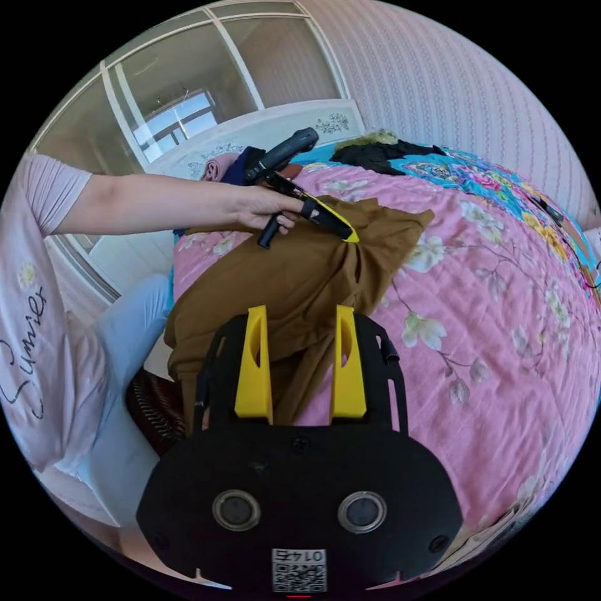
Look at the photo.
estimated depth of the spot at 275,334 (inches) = 9.5
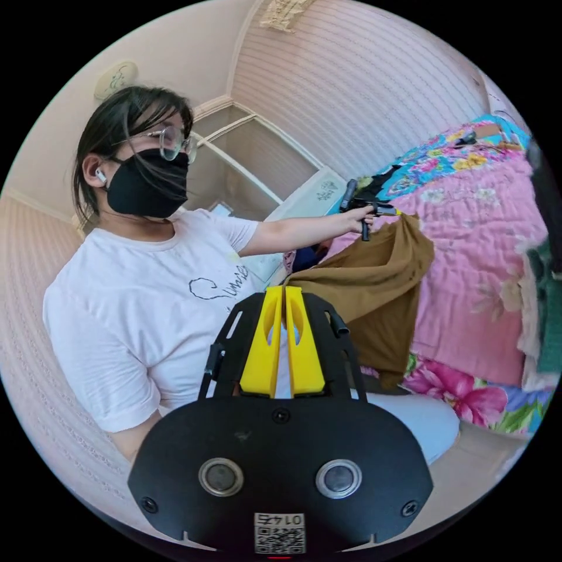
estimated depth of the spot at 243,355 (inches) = 2.8
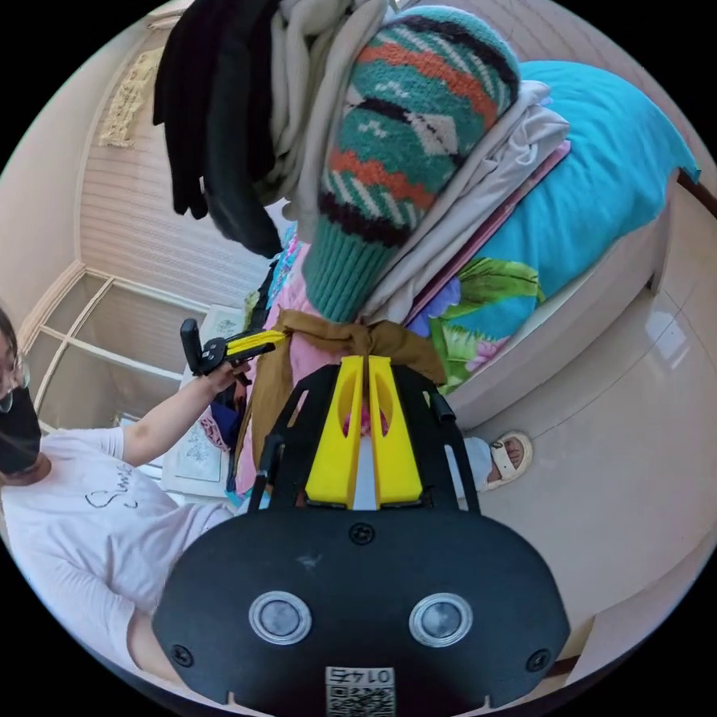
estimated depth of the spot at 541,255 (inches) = 7.9
